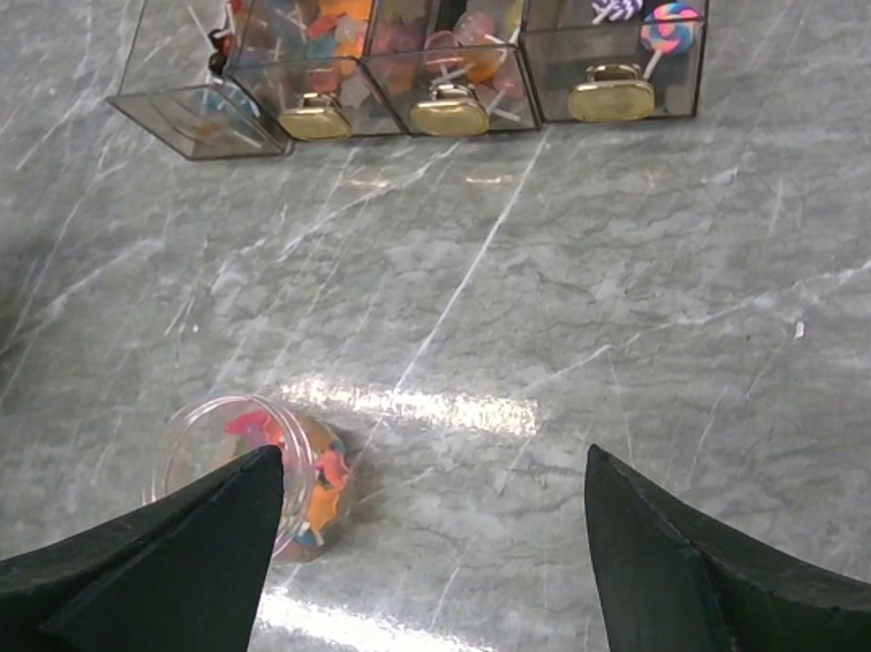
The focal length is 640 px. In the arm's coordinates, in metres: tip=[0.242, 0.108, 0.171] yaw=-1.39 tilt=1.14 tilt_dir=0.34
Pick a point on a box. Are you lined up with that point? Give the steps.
Box: at (628, 65)
Going straight down, the gripper lands at: (560, 501)
Offset right in the picture ≈ 0.047 m
Offset up in the picture ≈ 0.193 m
Picture right, in the arm's axes = (cos(yaw), sin(yaw)) = (cos(-1.39), sin(-1.39)) = (0.180, -0.984)
Picture up, in the arm's axes = (-sin(yaw), cos(yaw)) = (0.984, 0.180)
Move = offset right × picture right + offset up × picture up = 0.047 × (0.180, -0.984) + 0.193 × (0.984, 0.180) = (0.198, -0.012) m
New position = tip + move = (0.242, 0.108) + (0.198, -0.012) = (0.440, 0.096) m
Distance to move = √(0.198² + (-0.012)²) = 0.198 m
Lined up (within 0.02 m)? 0.198 ≥ 0.02, so no
